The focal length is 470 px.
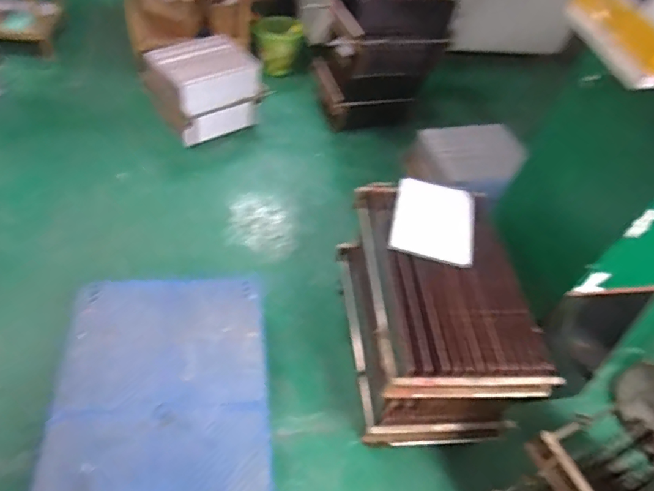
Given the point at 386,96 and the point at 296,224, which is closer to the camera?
the point at 296,224

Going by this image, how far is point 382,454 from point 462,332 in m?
0.507

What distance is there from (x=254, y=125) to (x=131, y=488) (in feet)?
6.602

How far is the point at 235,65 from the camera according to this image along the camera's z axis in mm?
2372

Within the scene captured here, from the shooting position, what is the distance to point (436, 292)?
1272 mm

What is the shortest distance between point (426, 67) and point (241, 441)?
2104 mm

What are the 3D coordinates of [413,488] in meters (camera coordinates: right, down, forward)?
(0.247, 0.698, 1.366)

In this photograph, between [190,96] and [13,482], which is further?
[190,96]

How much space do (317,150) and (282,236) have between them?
2.446 ft

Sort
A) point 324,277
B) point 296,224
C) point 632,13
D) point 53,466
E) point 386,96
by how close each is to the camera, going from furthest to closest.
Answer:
point 386,96, point 296,224, point 324,277, point 53,466, point 632,13

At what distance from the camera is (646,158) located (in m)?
1.098

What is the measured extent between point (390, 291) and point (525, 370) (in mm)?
383

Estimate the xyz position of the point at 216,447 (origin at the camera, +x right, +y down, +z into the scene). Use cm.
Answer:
(-29.6, 54.0, 124.5)

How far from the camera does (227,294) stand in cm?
153.4

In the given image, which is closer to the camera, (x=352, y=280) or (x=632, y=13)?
(x=632, y=13)

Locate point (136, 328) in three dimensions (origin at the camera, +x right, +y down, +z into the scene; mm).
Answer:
(-591, 256, 1423)

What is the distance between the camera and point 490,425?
4.412 ft

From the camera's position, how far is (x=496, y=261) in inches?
54.21

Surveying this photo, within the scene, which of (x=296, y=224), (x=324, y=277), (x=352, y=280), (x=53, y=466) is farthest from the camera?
(x=296, y=224)

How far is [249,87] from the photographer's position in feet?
7.803

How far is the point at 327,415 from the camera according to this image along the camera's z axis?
1529mm

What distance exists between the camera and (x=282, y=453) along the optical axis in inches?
57.04

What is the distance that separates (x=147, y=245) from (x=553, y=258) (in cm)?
149.0
